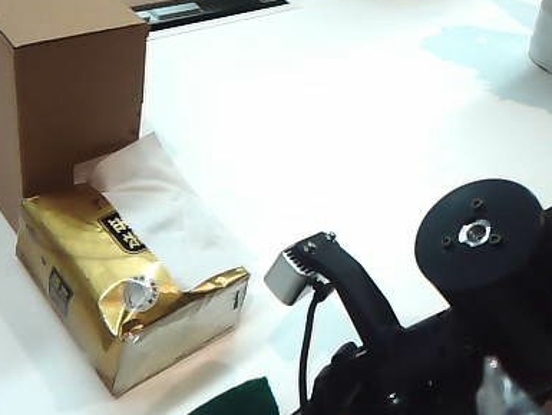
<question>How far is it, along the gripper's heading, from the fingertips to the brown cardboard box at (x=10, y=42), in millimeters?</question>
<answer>roughly 295 mm</answer>
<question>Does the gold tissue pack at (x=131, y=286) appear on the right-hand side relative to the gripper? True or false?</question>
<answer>false</answer>
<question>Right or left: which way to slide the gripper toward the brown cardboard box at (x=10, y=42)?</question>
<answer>left</answer>
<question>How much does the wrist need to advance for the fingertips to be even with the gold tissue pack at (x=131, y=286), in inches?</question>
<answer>roughly 9.4 in</answer>
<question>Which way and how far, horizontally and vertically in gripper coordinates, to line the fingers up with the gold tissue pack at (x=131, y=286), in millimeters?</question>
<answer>93 mm left, 199 mm down</answer>
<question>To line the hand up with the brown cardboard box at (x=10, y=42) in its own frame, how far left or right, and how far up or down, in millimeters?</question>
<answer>160 mm left, 62 mm down</answer>
